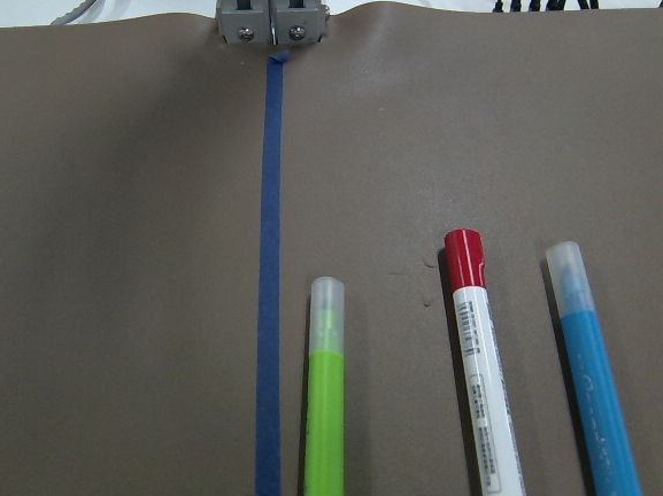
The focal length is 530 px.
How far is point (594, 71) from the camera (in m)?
0.33
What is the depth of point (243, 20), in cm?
33.0
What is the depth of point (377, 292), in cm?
25.5
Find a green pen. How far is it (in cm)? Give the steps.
Position in the image: (324, 421)
Opposite edges: (308, 394), (344, 394)
Apparent size = 344 - 308 = 36 px
Real size ≈ 1.5 cm
Depth = focal length * real size / apparent size = 530 * 1.5 / 36 = 22.1 cm
